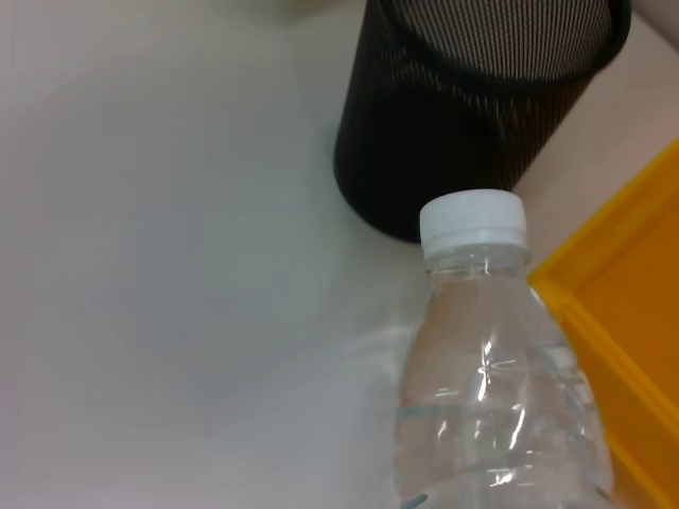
farther one between the spot at (258, 251) and the spot at (286, 29) = the spot at (286, 29)
distant one of the spot at (336, 79), the spot at (18, 245) = the spot at (336, 79)
the spot at (656, 336) depth (from camera) = 26.9 centimeters
range to the spot at (379, 72) = 20.9 centimeters
the spot at (181, 329) distance from viewpoint = 24.0 centimeters
3D dist the spot at (286, 29) to the spot at (181, 329) = 15.6 centimeters
